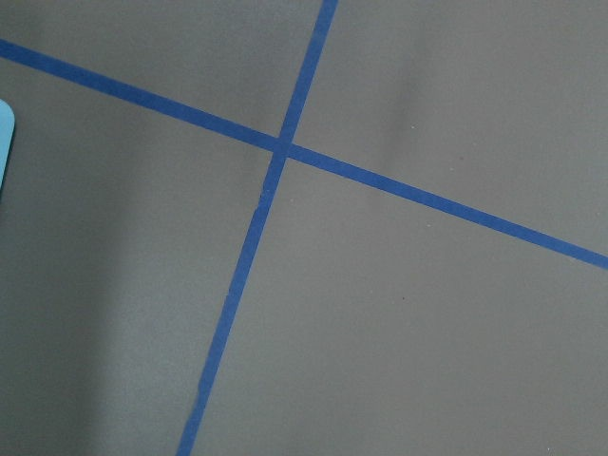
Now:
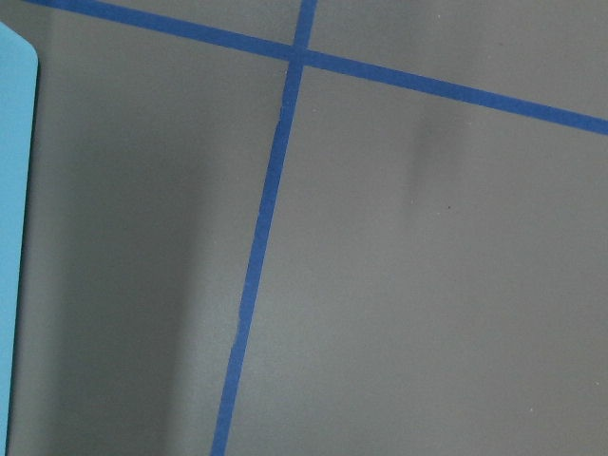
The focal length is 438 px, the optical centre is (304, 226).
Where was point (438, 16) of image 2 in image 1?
[412, 128]
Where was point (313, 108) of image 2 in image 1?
[291, 199]
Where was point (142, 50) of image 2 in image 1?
[127, 125]
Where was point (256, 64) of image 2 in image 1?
[242, 151]
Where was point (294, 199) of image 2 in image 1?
[263, 281]
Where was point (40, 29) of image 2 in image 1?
[17, 89]
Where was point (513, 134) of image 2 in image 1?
[463, 238]
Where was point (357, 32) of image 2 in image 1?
[340, 133]
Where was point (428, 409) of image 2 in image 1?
out of view
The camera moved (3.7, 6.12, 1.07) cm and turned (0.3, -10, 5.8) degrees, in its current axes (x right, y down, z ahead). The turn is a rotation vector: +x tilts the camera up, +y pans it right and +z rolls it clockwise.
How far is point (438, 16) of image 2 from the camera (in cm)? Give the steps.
In image 1: (412, 128)
Lens distortion: small
With the camera's turn undone = (412, 128) rotated by (-0.3, 10, -5.8) degrees = (486, 110)
Parallax in y = 110 − 16 = 94 px
Pixels from centre = 110 − 226 = -116 px
Depth = (focal length × move down − pixels from centre × move ahead) / parallax = (438 × 6.12 − (-116) × 1.07) / 94 = (2680.56 − (-124.12)) / 94 = 2804.68 / 94 = 29.8 cm
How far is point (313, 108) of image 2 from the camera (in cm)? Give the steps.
In image 1: (291, 199)
Lens distortion: small
With the camera's turn undone = (291, 199) rotated by (-0.3, 10, -5.8) degrees = (365, 199)
Parallax in y = 199 − 108 = 91 px
Pixels from centre = 199 − 226 = -27 px
Depth = (focal length × move down − pixels from centre × move ahead) / parallax = (438 × 6.12 − (-27) × 1.07) / 91 = (2680.56 − (-28.89)) / 91 = 2709.45 / 91 = 29.8 cm
